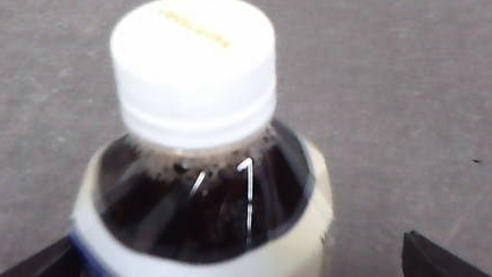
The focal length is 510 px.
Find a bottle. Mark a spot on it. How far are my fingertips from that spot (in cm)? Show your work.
Where the fingertips would meet: pixel (246, 250), depth ~ 12.3 cm
Bottle: pixel (201, 215), depth ~ 10.0 cm
Ahead = object depth - fingertip depth = 10.0 - 12.3 = -2.3 cm
Right of the fingertips ~ -0.9 cm
Down from the fingertips ~ -1.3 cm
Straight-line distance = sqrt(ahead**2 + right**2 + down**2) = sqrt((-2.3)**2 + (-0.9)**2 + (-1.3)**2) = 2.8 cm
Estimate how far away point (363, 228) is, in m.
0.32
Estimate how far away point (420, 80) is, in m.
0.44
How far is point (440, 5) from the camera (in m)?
0.54
